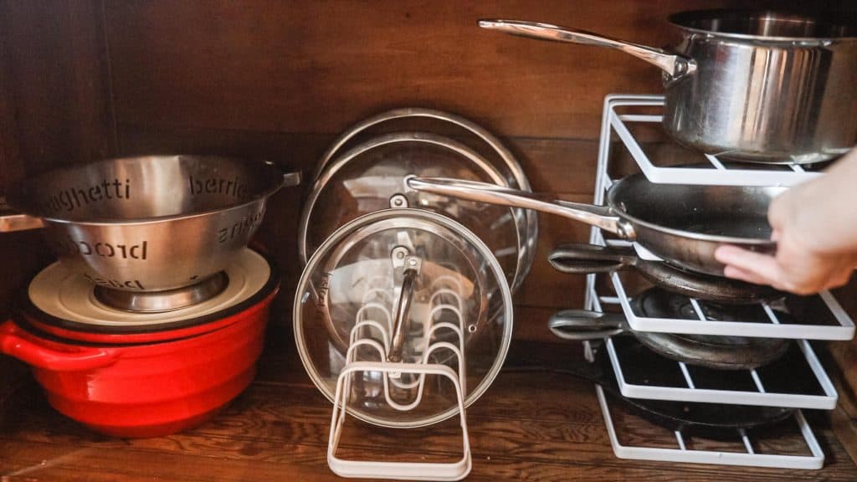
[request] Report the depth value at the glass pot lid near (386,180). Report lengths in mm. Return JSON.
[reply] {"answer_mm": 1304}
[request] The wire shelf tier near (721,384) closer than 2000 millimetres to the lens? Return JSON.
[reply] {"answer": true}
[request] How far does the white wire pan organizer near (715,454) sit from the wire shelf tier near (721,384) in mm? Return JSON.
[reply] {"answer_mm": 70}
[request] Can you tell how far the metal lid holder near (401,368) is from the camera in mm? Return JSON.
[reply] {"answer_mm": 1116}
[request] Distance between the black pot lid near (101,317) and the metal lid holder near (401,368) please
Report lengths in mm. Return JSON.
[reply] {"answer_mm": 300}
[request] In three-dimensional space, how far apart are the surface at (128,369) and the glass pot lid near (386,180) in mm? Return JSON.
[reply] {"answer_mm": 346}
